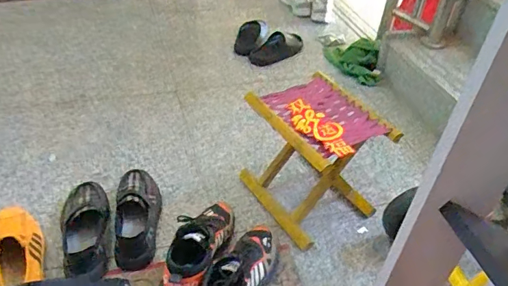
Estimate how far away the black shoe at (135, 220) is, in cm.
98.0
